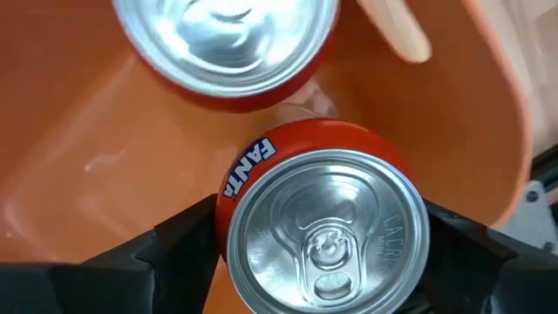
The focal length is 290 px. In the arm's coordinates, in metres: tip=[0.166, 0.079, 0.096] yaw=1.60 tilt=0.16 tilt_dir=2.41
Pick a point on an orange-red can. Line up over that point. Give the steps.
Orange-red can: at (324, 228)
Spot straight below the gripper: (311, 207)
Gap right in the image ≈ -0.004 m
Gap up in the image ≈ 0.008 m (as if seen from straight overhead; perspective puts the point's pixel below the landing spot)
Image right, in the arm's axes = (cos(yaw), sin(yaw)) = (cos(1.60), sin(1.60)) = (-0.029, 1.000)
Image up, in the arm's axes = (-sin(yaw), cos(yaw)) = (-1.000, -0.029)
Move = gap right × image right + gap up × image up = -0.004 × (-0.029, 1.000) + 0.008 × (-1.000, -0.029) = (-0.008, -0.004) m
Target = tip + move = (0.166, 0.079) + (-0.008, -0.004) = (0.158, 0.075) m
Length of the move = √((-0.008)² + (-0.004)²) = 0.009 m
Lined up to begin with (within 0.02 m)? 0.009 < 0.02, so yes
